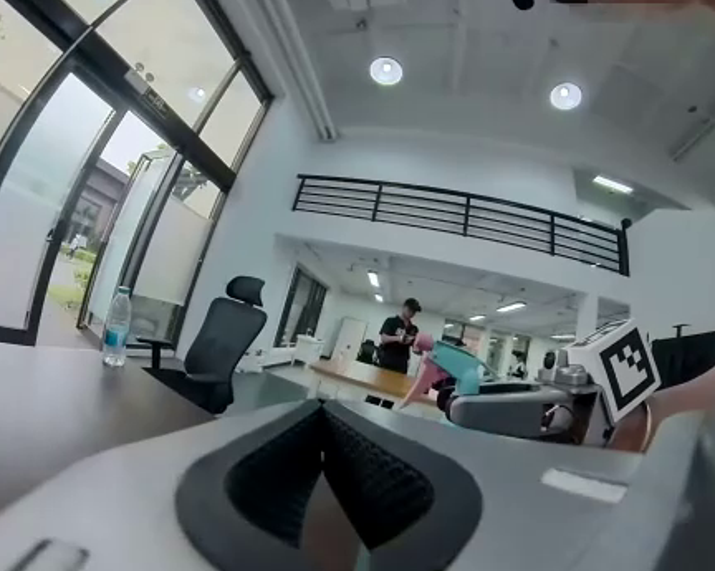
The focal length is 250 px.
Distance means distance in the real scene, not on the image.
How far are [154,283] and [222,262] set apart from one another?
3.031 ft

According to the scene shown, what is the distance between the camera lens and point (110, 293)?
187.2 cm

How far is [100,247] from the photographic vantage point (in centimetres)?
188.3

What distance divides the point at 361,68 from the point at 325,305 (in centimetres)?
575.9

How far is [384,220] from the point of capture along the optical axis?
13.225 feet

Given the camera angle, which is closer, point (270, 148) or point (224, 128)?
point (224, 128)

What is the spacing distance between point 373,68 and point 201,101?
8.475ft

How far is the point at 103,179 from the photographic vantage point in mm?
1596

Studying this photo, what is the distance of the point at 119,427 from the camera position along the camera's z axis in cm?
27.1

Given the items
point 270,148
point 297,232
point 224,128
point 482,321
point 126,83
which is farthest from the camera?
point 482,321

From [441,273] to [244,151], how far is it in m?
3.847

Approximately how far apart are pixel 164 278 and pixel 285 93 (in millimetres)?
3406

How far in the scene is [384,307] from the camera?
22.459 feet

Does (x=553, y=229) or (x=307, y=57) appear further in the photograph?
(x=553, y=229)

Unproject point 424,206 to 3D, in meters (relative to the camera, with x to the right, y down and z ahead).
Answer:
(1.121, -1.303, 4.011)

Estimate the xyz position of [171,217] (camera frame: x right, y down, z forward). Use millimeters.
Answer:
(-2104, -783, 2332)

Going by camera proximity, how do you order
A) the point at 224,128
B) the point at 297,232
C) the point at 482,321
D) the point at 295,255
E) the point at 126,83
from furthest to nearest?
the point at 482,321 > the point at 295,255 > the point at 297,232 > the point at 224,128 > the point at 126,83

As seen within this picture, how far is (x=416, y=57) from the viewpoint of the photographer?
328.8 cm

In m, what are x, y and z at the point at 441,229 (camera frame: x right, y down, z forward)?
(1.343, -0.891, 3.905)

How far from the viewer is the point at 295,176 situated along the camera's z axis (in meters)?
4.324

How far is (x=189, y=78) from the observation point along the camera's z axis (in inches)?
77.13

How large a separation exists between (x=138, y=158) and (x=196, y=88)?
1.086m

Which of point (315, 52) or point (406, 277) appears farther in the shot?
point (406, 277)
